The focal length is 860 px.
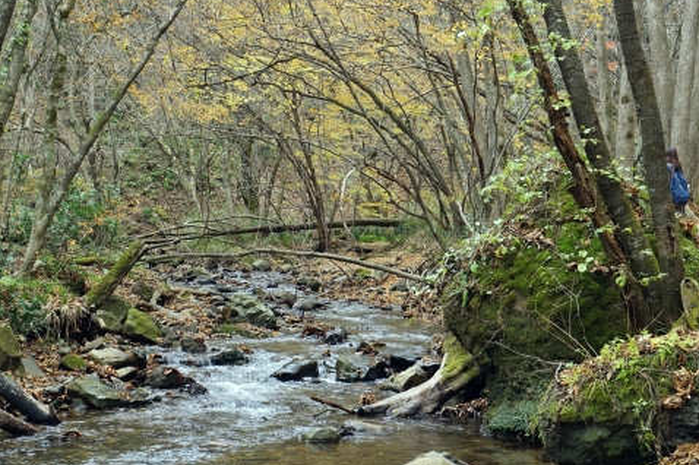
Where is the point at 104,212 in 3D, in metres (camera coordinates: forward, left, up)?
(17.94, 5.11, 0.41)

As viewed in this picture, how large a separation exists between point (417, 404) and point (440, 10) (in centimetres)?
826

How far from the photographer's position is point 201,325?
14.8 meters

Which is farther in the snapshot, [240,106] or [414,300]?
[240,106]

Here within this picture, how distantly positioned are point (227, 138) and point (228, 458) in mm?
14327

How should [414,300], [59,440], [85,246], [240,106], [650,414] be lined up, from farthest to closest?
[240,106]
[85,246]
[414,300]
[59,440]
[650,414]

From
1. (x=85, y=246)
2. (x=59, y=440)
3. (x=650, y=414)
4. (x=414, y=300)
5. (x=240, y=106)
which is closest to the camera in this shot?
(x=650, y=414)

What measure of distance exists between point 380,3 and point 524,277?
6.73 m

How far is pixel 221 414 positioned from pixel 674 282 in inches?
205

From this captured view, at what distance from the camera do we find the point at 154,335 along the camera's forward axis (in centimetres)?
1369

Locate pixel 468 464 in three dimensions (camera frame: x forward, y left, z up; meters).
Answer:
(7.90, -1.08, -2.10)

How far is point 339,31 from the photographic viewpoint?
15.2m

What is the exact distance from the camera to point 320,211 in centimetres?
2196

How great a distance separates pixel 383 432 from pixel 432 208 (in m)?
14.0

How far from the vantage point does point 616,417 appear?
699 cm

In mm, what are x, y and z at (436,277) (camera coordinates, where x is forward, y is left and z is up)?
(10136, -1016, -519)

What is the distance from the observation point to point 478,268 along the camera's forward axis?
9676 millimetres

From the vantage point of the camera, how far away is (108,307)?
46.0 feet

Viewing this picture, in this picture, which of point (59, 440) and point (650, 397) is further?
point (59, 440)

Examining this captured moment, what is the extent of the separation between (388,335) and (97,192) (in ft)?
23.0

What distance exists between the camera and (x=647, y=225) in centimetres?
915

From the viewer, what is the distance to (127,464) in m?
8.10

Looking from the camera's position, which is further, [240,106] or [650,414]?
[240,106]
